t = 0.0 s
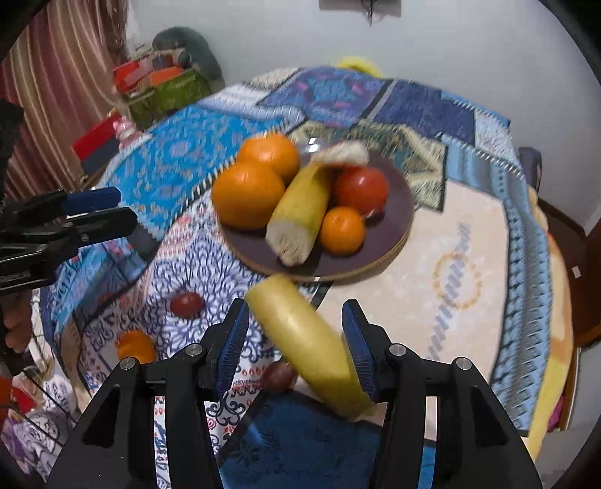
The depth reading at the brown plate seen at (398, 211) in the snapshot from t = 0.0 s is 7.8 inches.
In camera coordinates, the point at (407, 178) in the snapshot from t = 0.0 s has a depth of 10.1 inches.
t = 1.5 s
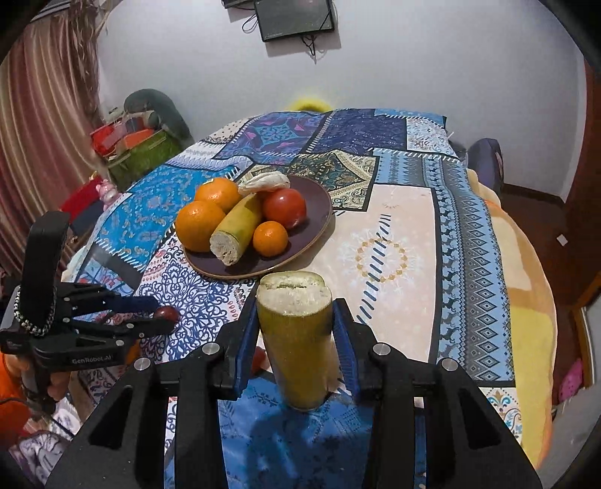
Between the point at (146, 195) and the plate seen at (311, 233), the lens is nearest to the plate seen at (311, 233).
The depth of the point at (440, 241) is 8.8 inches.
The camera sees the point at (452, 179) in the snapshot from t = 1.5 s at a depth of 12.8 inches.
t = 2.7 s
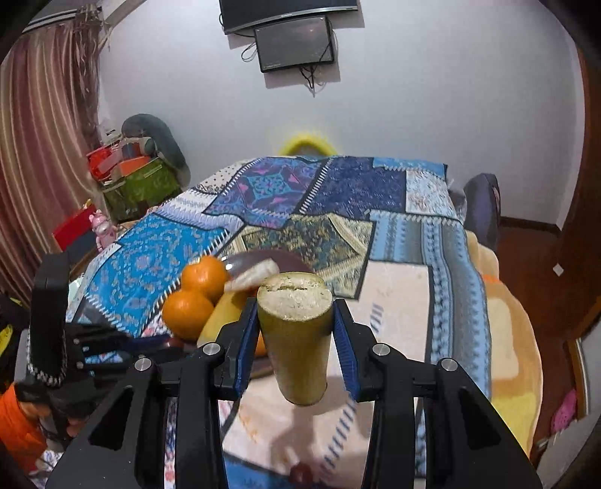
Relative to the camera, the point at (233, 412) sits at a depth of 7.1 inches.
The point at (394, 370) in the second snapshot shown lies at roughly 2.4 inches from the camera.
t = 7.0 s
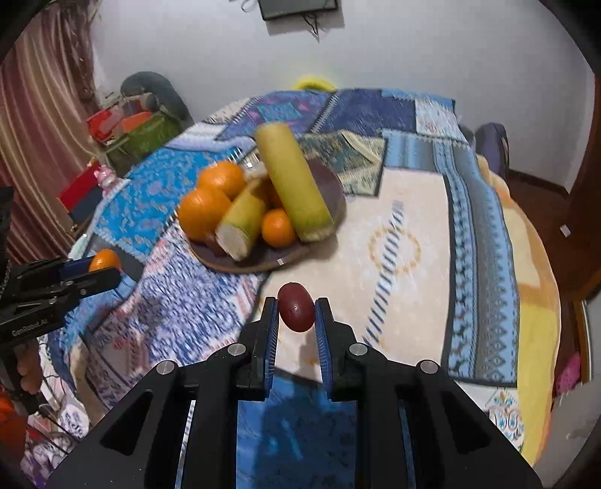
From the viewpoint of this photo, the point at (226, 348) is 3.1 inches away.
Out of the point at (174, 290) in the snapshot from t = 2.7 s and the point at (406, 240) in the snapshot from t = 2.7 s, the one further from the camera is the point at (406, 240) in the snapshot from t = 2.7 s.
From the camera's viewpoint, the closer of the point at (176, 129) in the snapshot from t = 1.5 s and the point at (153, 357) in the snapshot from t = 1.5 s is the point at (153, 357) in the snapshot from t = 1.5 s.
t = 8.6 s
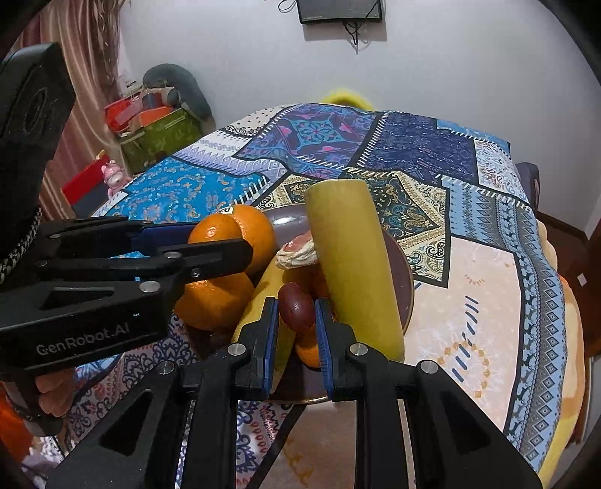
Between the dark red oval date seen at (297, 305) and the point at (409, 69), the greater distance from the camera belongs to the point at (409, 69).
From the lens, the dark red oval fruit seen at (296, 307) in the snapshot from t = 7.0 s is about 4.6 inches away.
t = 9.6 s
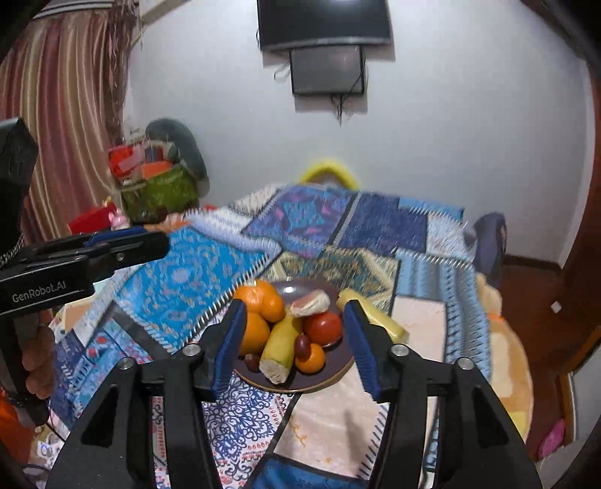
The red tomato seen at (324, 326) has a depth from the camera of 10.6 inches.
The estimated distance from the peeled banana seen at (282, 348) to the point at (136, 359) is 8.7 inches.
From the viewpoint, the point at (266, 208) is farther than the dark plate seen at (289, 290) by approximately 8.7 inches.
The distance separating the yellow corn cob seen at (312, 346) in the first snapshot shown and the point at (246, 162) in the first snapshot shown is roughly 6.0 inches.
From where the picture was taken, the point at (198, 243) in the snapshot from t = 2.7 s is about 16.3 inches away.
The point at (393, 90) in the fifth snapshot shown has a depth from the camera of 35.2 inches.
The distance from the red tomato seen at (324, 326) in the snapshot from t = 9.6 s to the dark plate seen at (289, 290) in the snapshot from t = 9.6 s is 4.5 inches.
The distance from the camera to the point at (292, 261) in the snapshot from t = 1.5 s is 9.5 inches.
